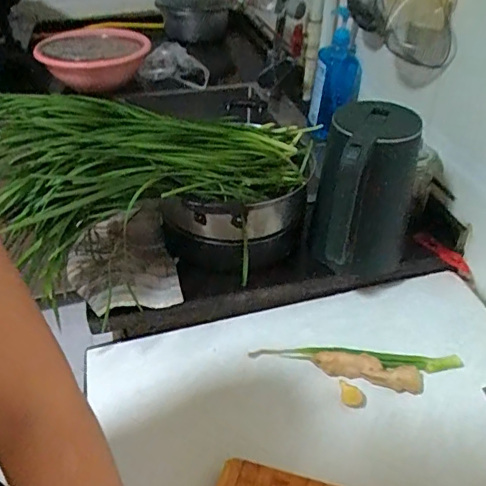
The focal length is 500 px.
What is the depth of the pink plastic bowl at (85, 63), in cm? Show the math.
Edges: (33, 50), (148, 53)
Actual size: about 31.3 cm
Apparent size = sqrt((148 - 33)^2 + (53 - 50)^2) = 115 px
Depth = focal length * actual size / apparent size = 500 * 31.3 / 115 = 136.1 cm
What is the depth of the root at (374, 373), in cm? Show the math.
Edges: (310, 357), (424, 384)
Actual size: about 15.4 cm
Apparent size = sqrt((424 - 310)^2 + (384 - 357)^2) = 117 px
Depth = focal length * actual size / apparent size = 500 * 15.4 / 117 = 65.8 cm
